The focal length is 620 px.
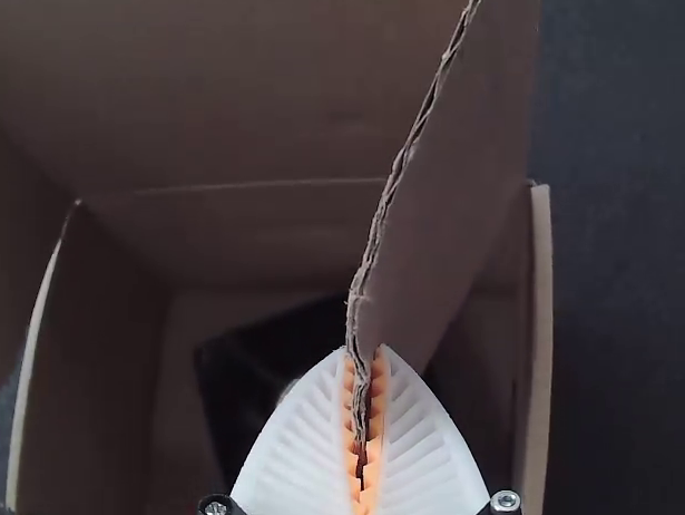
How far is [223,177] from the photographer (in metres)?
0.215

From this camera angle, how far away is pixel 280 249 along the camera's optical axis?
256 millimetres

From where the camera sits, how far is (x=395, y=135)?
0.619ft

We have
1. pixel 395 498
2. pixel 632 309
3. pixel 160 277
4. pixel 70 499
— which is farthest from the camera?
pixel 160 277

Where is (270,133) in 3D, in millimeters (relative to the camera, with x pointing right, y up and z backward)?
(-23, 40, -192)

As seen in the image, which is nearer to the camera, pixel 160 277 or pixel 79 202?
pixel 79 202

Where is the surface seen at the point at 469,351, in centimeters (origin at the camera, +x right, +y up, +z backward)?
(5.4, -4.0, -25.4)

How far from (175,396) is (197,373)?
0.052ft

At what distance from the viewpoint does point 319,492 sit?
0.346 ft

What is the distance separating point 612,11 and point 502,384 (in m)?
0.245

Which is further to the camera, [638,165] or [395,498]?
[638,165]

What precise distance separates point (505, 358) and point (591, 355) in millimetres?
38

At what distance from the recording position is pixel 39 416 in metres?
0.194

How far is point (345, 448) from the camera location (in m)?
0.117

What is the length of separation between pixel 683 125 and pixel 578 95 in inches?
2.46

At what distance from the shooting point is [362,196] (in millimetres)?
218

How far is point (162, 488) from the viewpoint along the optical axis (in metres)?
0.258

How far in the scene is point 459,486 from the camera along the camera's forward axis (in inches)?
4.07

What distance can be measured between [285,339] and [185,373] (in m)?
0.053

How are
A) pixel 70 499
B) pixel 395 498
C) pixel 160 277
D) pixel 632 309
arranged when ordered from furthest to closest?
pixel 160 277 → pixel 632 309 → pixel 70 499 → pixel 395 498

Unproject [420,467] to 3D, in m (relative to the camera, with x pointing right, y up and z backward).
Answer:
(0.015, -0.040, -0.110)

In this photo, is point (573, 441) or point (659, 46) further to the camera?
point (659, 46)

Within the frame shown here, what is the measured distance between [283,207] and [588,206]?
14.3 cm
